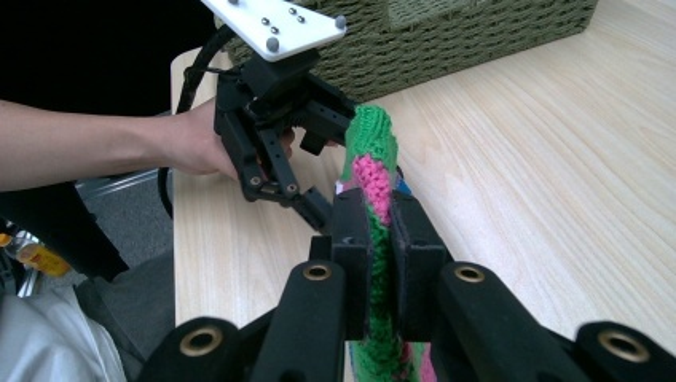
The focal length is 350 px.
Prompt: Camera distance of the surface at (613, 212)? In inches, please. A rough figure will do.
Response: 10 in

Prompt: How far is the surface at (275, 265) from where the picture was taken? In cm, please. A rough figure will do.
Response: 28 cm

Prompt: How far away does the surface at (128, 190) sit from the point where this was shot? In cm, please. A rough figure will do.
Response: 126 cm

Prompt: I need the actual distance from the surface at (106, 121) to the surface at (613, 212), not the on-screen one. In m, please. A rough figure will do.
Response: 0.41 m

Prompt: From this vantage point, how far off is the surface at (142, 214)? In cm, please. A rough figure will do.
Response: 118 cm

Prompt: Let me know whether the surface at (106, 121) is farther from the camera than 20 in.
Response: no

